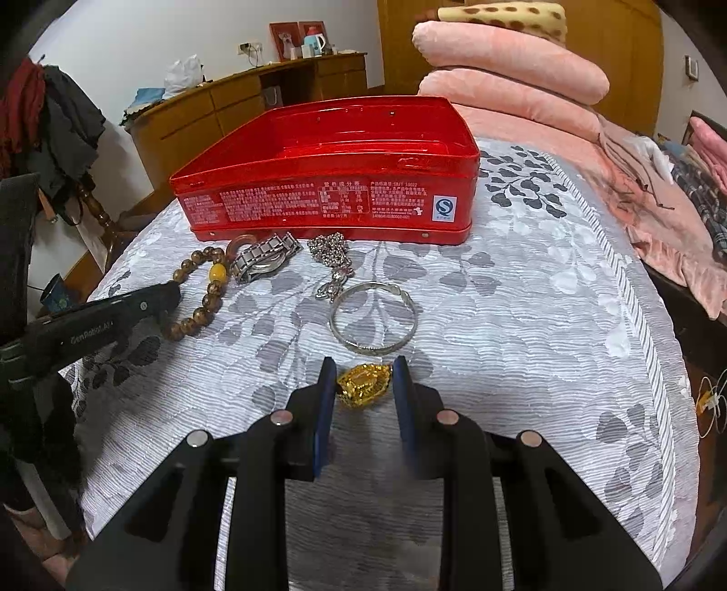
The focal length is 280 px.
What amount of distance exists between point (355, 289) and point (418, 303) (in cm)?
3.9

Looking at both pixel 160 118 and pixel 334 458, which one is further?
pixel 160 118

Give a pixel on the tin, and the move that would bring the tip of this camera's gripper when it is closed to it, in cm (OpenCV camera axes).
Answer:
[317, 204], offset (-3.3, -10.0, 5.3)

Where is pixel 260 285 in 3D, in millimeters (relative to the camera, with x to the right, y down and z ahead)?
(-71, -9, 181)

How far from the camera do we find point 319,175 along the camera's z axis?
0.164 m

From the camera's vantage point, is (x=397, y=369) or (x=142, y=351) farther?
(x=142, y=351)

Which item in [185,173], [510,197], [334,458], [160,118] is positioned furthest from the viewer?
[160,118]

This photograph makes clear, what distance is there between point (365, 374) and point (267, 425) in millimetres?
59

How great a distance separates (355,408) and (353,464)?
1.05 inches

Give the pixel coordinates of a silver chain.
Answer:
[331,254]

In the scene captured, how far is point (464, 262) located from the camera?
0.177 m

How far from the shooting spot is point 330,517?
0.089 metres

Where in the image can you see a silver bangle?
(373, 318)

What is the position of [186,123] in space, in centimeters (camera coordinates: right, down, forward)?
(-94.8, -93.2, 104.6)

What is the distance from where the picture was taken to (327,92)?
1.810 metres

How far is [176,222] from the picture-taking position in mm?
258

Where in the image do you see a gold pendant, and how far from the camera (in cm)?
[363,387], 11.9 cm

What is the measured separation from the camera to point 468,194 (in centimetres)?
16.0

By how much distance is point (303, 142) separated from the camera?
0.352 metres

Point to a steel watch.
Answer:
[263,261]

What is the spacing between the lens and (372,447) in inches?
4.33

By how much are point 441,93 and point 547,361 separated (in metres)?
0.914
